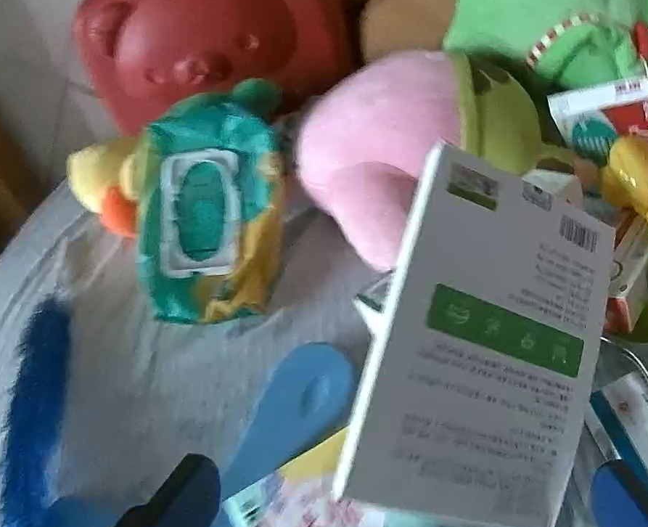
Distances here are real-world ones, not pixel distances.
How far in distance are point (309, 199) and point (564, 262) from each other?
194 millimetres

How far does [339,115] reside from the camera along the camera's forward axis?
0.282 meters

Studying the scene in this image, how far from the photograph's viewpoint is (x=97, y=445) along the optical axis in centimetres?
27.8

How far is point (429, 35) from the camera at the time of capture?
0.379 metres

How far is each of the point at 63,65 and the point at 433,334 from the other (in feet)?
2.201

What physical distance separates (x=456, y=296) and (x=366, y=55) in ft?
1.121

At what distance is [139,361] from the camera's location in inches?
12.52

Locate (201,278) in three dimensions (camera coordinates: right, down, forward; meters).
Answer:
(-0.087, 0.009, 0.307)

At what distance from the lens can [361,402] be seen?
16.5cm

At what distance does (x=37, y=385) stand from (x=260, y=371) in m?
0.207

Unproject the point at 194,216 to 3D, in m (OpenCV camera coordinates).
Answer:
(-0.095, -0.036, 0.318)

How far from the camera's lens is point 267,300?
315 mm

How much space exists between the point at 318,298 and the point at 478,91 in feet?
0.564

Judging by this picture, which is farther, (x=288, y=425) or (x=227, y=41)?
(x=227, y=41)

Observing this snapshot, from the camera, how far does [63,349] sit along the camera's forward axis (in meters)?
0.350

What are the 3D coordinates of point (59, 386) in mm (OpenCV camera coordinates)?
(-229, 92, 321)

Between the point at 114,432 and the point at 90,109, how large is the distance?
0.529 m

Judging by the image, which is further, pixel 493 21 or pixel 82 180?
pixel 82 180

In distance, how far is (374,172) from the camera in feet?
0.833

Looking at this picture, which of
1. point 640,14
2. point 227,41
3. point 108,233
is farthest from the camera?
point 108,233

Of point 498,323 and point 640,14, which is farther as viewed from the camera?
point 640,14

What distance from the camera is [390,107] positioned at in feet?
0.844

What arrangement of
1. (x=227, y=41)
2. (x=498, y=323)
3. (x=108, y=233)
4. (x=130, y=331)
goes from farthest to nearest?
(x=108, y=233) → (x=227, y=41) → (x=130, y=331) → (x=498, y=323)
